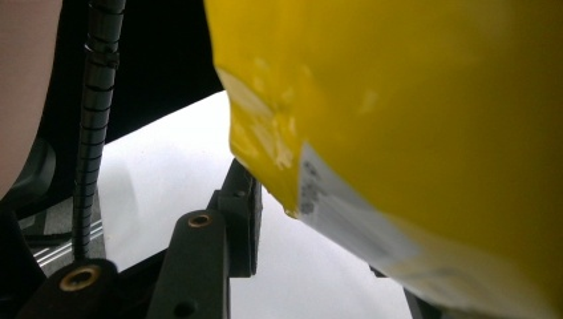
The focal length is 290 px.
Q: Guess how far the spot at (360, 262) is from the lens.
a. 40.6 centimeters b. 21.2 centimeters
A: b. 21.2 centimeters
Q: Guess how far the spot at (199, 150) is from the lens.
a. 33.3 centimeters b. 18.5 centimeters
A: a. 33.3 centimeters
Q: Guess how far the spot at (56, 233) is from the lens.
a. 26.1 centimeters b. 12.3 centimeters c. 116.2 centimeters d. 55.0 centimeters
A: c. 116.2 centimeters
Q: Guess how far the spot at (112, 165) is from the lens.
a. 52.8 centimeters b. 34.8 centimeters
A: b. 34.8 centimeters
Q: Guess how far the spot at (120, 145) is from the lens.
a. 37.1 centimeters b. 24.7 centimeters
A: a. 37.1 centimeters
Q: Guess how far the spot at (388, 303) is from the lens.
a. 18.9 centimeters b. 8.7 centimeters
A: a. 18.9 centimeters
